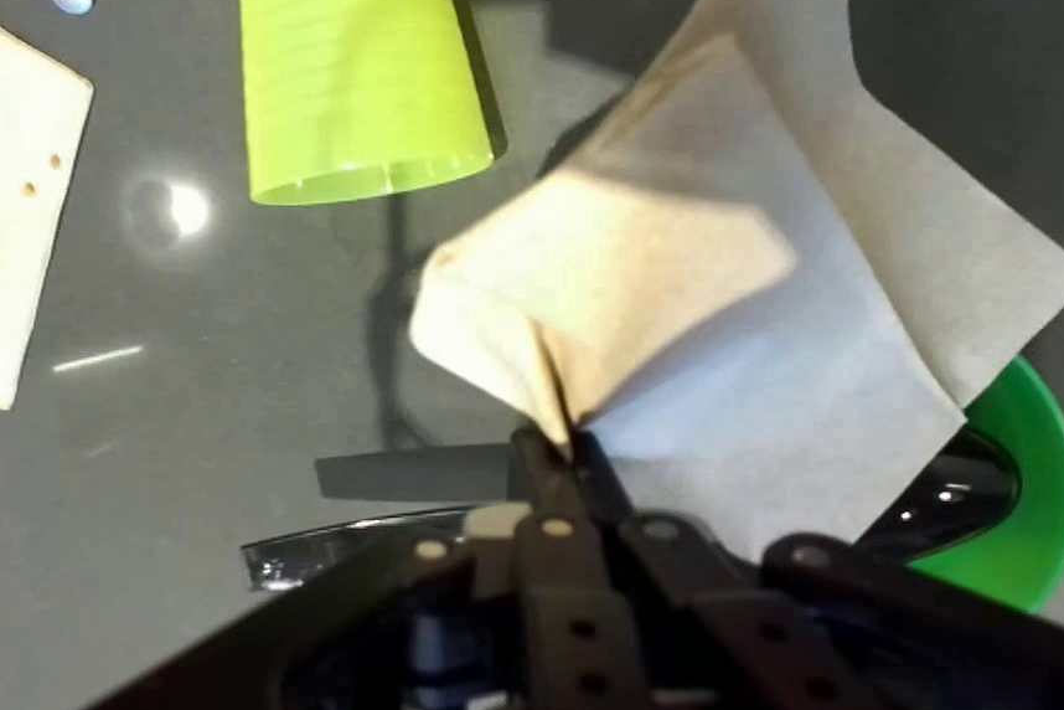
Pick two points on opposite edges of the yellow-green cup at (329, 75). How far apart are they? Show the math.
Real size ≈ 6.6 cm
Edges: (245, 80), (469, 67)
Apparent size = √((469 − 245)² + (80 − 67)²) = 224 px
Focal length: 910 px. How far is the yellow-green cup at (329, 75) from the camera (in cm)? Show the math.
Distance = focal length × real size ÷ apparent size = 910 × 6.6 ÷ 224 = 26.8 cm
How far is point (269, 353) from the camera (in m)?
0.37
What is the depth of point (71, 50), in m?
0.37
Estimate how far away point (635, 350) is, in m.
0.16
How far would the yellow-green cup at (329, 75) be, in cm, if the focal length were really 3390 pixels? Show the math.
Distance = focal length × real size ÷ apparent size = 3390 × 6.6 ÷ 224 = 99.9 cm
